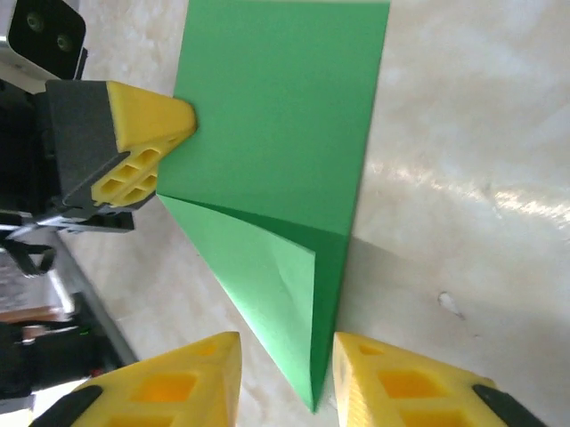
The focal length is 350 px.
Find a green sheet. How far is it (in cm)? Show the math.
Location: (278, 76)
Opposite edges: (159, 173), (353, 207)
Size in pixels = √((353 − 159)² + (207 − 173)²) = 197 px
Real size ≈ 9.8 cm
Distance from the camera = focal length × real size / size in pixels = 350 × 9.8 / 197 = 17.4 cm
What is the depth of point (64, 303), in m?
0.57
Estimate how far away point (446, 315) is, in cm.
13.3
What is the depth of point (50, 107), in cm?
15.9
